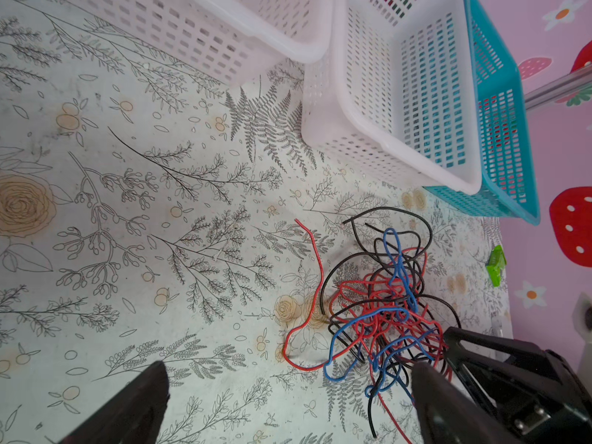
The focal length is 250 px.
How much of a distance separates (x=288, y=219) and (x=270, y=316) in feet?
0.32

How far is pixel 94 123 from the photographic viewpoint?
192 mm

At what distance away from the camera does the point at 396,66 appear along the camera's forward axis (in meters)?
0.45

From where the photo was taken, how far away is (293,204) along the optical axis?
11.16 inches

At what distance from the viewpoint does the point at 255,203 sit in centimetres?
25.7

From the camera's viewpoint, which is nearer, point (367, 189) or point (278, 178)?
point (278, 178)

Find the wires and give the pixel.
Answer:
(380, 307)

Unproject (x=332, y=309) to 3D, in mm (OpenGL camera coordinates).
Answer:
(42, -97, -290)

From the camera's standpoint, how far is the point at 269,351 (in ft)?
0.78

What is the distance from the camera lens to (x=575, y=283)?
0.55m

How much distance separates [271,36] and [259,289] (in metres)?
0.19

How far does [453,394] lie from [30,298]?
0.763ft

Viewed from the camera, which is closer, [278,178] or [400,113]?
[278,178]

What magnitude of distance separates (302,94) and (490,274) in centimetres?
54.1

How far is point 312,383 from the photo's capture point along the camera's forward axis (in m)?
0.26

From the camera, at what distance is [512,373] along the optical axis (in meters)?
0.20

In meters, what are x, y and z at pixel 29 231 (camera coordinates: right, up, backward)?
(-0.175, -0.006, -0.161)

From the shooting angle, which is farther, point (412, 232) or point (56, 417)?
point (412, 232)
